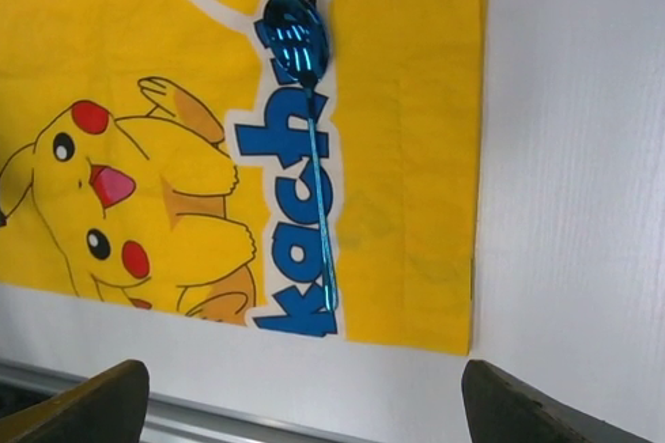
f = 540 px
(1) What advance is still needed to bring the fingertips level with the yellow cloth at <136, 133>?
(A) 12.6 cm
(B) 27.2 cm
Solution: (B)
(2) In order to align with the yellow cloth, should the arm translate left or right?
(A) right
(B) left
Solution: (B)
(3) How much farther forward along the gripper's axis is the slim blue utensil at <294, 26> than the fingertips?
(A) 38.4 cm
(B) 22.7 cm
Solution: (B)
